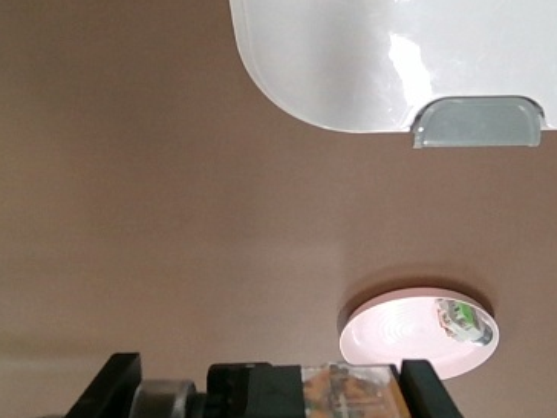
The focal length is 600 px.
- Say how far the spot at pixel (159, 323) is from the spot at pixel (412, 322). Report lengths in centimetres.
- 29.7 cm
- Is the spot at pixel (439, 97) or is the spot at pixel (412, 322) the farther one from the camera?
- The spot at pixel (412, 322)
- Tell me the distance from the camera to the spot at pixel (159, 323). Report lengths in centimetres.
- 72.3 cm
- The spot at pixel (439, 383) — depth (centimetres)?
- 14.3 cm
